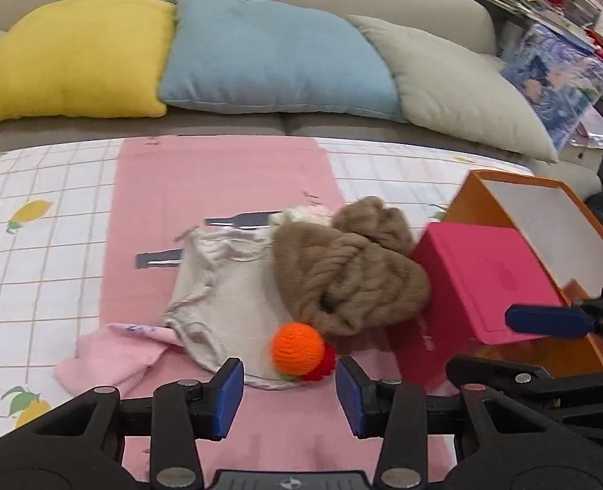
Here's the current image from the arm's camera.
- the spot at pixel (226, 279) camera depth: 33.2 centimeters
- the orange knitted ball @ (297, 348) camera depth: 28.6 centimeters
- the spot at pixel (293, 392) camera depth: 30.7 centimeters
- the spot at pixel (156, 253) camera depth: 37.8 centimeters
